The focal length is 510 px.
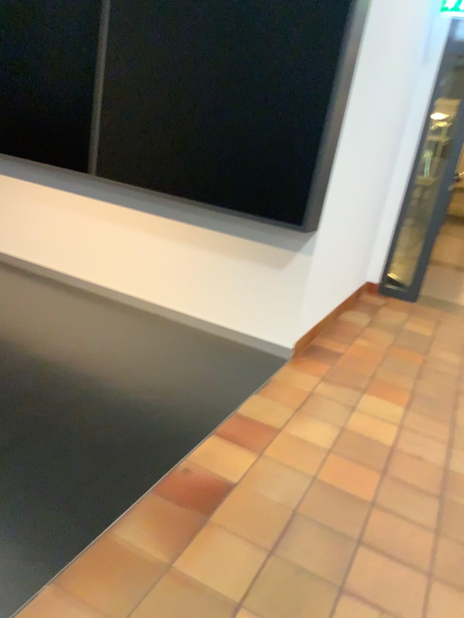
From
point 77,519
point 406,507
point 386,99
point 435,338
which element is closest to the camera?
point 77,519

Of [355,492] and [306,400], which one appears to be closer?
[355,492]

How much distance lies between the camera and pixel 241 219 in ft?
9.81

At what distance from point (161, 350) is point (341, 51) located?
2.01 metres

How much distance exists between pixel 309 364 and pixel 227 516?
1657 millimetres

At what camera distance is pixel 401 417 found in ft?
9.53

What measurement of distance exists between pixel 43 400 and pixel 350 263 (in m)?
2.89

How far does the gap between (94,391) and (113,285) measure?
1313mm

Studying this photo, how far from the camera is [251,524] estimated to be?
188 centimetres

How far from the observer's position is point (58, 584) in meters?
1.51

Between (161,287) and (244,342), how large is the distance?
2.31 ft

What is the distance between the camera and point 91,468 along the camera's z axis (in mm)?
2029

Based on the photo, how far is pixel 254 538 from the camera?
5.96 ft

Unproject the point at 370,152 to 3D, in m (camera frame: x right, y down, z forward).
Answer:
(1.10, -1.19, 4.08)

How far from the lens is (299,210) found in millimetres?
2809

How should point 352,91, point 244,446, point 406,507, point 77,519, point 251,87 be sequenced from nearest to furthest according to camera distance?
point 77,519 < point 406,507 < point 244,446 < point 251,87 < point 352,91

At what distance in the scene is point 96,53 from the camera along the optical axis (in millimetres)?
3186

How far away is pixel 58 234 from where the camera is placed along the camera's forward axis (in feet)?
12.9

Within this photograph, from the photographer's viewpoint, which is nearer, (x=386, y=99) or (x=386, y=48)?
(x=386, y=48)

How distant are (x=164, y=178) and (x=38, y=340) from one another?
1239 millimetres

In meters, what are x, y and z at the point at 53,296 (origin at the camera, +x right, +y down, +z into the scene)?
(-1.32, -0.04, 3.81)

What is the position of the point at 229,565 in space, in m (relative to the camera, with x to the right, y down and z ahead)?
(-0.01, 0.86, 1.68)

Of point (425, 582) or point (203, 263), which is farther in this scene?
point (203, 263)
